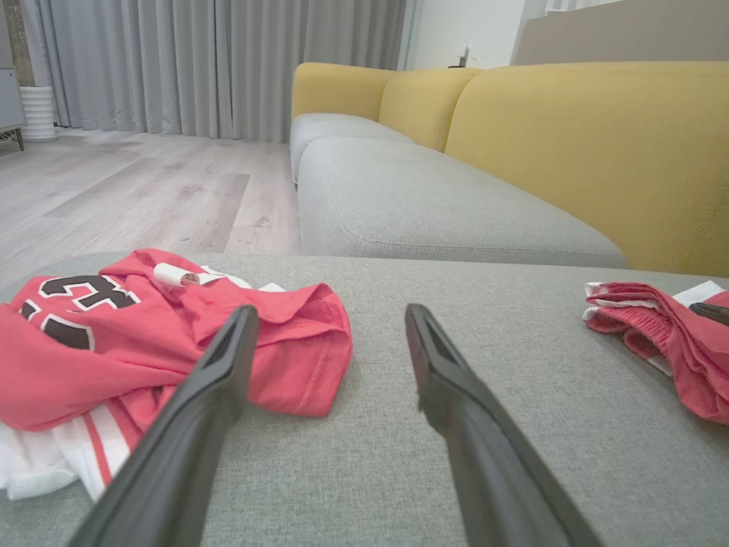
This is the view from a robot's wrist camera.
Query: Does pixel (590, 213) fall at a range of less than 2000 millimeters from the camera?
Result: Yes.
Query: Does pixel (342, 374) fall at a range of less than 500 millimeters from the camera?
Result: Yes.
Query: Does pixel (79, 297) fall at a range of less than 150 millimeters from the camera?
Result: No.
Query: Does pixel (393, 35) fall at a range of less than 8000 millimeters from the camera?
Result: Yes.
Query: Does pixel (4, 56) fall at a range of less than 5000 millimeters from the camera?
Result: Yes.
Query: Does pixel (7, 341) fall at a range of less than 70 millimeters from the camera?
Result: No.
